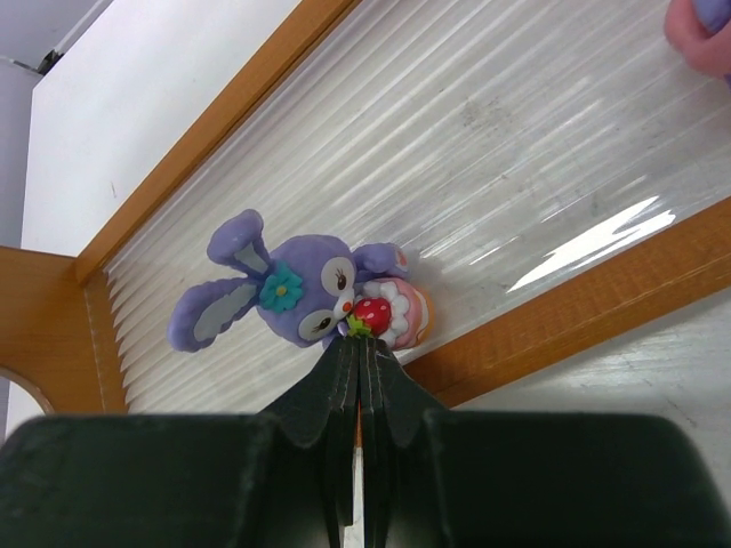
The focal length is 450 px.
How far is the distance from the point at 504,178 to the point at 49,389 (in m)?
0.274

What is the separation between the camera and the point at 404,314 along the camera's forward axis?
0.493 ft

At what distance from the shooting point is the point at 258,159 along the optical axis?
24.0 cm

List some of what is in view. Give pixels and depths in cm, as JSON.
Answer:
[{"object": "shelf", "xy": [514, 148], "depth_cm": 15.9}]

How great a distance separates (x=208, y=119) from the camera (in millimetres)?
247

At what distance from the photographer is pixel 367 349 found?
0.125 metres

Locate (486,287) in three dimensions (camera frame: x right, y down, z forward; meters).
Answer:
(0.043, 0.005, 0.159)

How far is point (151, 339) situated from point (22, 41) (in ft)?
1.439

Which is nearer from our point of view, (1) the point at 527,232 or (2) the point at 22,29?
(1) the point at 527,232

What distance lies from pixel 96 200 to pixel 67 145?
98 millimetres

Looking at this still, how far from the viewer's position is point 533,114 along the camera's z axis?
6.17 inches

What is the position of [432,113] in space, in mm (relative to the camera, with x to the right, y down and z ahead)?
(28, -64, 181)

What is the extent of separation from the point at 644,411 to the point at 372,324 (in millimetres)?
82

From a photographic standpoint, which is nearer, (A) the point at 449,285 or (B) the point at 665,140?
(B) the point at 665,140

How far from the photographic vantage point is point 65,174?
406 millimetres

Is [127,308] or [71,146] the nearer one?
[127,308]

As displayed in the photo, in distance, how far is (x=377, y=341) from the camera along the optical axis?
0.133 metres

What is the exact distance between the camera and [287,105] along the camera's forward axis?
231mm
